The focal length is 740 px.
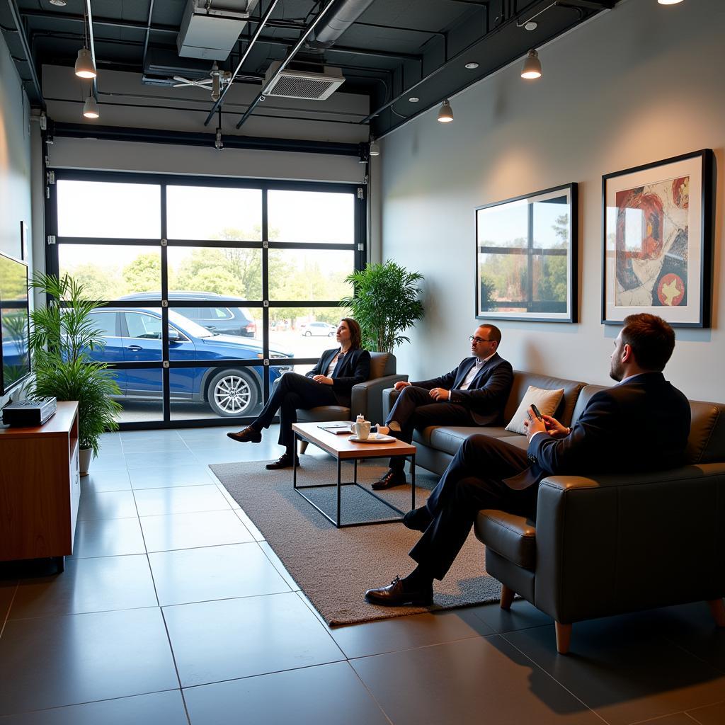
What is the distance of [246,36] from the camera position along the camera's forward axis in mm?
6020

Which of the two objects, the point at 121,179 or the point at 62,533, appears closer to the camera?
the point at 62,533

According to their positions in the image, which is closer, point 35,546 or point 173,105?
point 35,546

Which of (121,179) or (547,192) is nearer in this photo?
(547,192)

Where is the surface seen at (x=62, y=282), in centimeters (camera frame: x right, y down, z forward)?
(-247, -66, 611)

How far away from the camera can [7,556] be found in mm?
3488

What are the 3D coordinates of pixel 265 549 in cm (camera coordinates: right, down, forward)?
(-51, 98, 390)

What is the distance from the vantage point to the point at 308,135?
26.0ft

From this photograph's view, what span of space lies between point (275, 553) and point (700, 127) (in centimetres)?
315

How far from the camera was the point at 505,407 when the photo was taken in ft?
17.5

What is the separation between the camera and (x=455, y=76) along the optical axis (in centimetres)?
625

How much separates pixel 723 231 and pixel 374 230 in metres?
4.84

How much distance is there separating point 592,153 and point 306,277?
403 cm

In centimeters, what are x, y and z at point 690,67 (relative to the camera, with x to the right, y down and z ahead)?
(174, -157, 394)

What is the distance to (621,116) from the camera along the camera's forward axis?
14.7 feet

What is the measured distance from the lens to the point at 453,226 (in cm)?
652

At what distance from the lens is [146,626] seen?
9.66ft

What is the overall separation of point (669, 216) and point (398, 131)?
4.12 metres

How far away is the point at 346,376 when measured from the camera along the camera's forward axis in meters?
6.43

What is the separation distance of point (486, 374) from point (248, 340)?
3373 mm

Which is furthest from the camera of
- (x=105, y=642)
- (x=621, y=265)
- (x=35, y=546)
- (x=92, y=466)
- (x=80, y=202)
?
(x=80, y=202)

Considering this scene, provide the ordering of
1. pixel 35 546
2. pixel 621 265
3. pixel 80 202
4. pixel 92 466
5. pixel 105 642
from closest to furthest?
pixel 105 642 → pixel 35 546 → pixel 621 265 → pixel 92 466 → pixel 80 202

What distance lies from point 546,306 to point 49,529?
3471 mm
